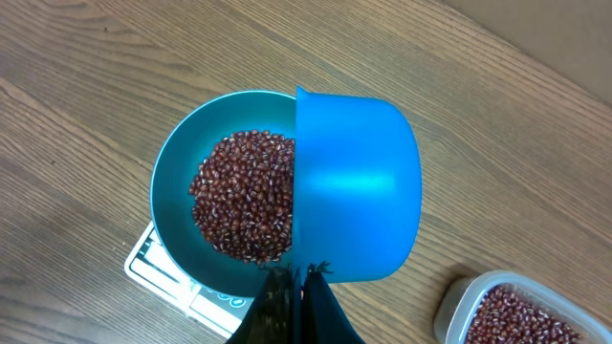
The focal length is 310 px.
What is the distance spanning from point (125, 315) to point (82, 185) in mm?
145

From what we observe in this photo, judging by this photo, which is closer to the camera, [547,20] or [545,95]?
[547,20]

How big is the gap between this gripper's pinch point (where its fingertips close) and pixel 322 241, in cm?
1.6

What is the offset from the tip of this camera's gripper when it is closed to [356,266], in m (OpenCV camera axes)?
(0.018, -0.002, 0.012)

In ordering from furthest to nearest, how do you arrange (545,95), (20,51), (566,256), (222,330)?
(545,95) > (566,256) > (20,51) > (222,330)

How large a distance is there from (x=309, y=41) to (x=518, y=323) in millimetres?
390

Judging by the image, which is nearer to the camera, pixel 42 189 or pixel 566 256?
pixel 42 189

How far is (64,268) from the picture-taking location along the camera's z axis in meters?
0.32

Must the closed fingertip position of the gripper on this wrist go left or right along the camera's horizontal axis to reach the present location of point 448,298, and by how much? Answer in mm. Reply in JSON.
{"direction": "right", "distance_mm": 157}

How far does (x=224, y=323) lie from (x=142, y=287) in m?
0.10

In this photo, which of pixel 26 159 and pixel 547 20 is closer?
pixel 26 159

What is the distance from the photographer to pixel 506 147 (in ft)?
1.25

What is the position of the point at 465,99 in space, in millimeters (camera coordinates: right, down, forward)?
(202, -89, 386)

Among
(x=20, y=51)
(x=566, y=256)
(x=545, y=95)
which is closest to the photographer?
(x=20, y=51)

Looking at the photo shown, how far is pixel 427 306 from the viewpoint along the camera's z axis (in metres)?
0.35

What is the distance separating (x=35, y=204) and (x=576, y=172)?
24.80 inches

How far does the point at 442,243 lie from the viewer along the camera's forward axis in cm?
35.9

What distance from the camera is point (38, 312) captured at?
0.31m

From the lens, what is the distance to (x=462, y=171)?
37.3cm

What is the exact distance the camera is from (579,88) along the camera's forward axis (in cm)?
40.3

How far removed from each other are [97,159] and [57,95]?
0.09m

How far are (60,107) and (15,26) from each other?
108mm

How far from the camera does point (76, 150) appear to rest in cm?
33.5

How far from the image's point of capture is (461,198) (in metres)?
0.37

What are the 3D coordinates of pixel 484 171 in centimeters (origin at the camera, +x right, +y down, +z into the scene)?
(22.1, 0.1, 37.6)

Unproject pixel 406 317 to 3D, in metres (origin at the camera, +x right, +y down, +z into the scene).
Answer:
(0.116, 0.164, 0.344)

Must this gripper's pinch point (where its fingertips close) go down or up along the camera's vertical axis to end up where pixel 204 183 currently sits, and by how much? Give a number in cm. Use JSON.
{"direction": "up", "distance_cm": 2.2}
